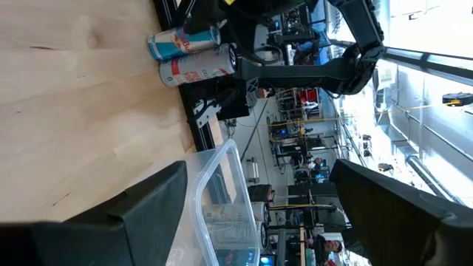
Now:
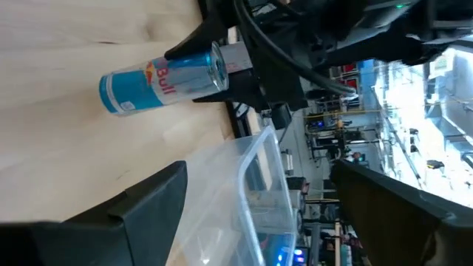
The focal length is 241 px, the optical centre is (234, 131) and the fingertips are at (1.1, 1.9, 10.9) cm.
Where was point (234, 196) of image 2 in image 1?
[192, 215]
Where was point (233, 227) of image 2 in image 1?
[196, 245]
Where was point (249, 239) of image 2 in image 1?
[207, 260]
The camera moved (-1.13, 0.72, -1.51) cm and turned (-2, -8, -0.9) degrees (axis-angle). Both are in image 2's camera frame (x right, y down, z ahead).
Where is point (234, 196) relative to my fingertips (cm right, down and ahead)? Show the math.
Match in image 1: (192, 215)
Lens distortion: small
Without the rotation = (192, 215) rotated by (2, 8, 0.9) degrees = (225, 204)
Shift in x = 225 - 234 = -9 px, too small to triangulate
Estimated depth ~ 29.1 cm
Right of the camera = (x - centre x) * depth / focal length = (234 - 234) * 29.1 / 241 = 0.0 cm
Down from the camera = (y - centre y) * depth / focal length = (196 - 131) * 29.1 / 241 = 7.8 cm
Offset = (right, down, depth) - fingertips = (0.0, 7.8, 29.1) - (1.1, 1.9, 10.9) = (-1.1, 5.9, 18.2) cm
Would the fingertips close on that exact spot? no
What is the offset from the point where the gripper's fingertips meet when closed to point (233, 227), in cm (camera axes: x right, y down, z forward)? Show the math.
Match in image 1: (196, 245)
Lens distortion: small
Without the rotation = (196, 245) rotated by (2, 8, 0.9) degrees = (229, 233)
Shift in y = 233 - 227 = 6 px, too small to triangulate
Estimated depth ~ 31.4 cm
Right of the camera = (x - centre x) * depth / focal length = (233 - 234) * 31.4 / 241 = -0.1 cm
Down from the camera = (y - centre y) * depth / focal length = (227 - 131) * 31.4 / 241 = 12.5 cm
Offset = (right, down, depth) - fingertips = (-0.1, 12.5, 31.4) - (1.1, 1.9, 10.9) = (-1.2, 10.6, 20.5) cm
Would the fingertips close on that exact spot? no
